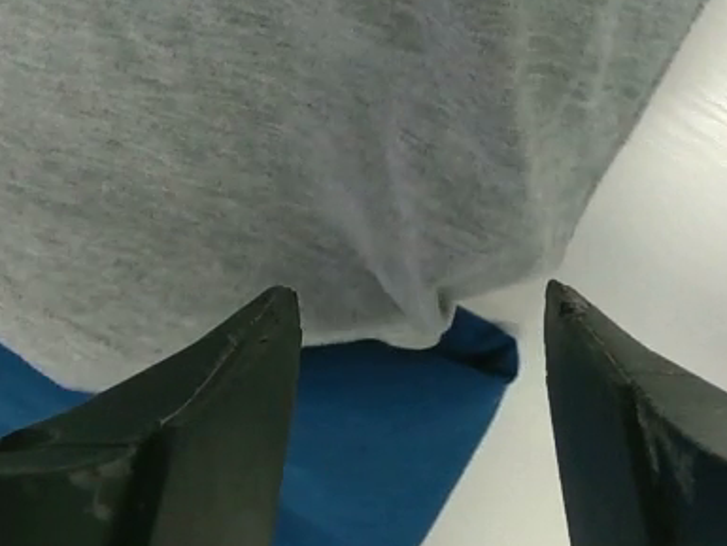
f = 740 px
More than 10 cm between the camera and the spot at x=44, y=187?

Yes

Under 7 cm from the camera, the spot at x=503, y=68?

No

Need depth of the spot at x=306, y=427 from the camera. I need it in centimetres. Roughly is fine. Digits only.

24

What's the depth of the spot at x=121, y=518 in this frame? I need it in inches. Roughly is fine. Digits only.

3

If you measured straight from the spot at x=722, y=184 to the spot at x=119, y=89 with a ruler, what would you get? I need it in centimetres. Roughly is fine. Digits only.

14

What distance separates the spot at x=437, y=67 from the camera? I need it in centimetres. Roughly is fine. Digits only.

14

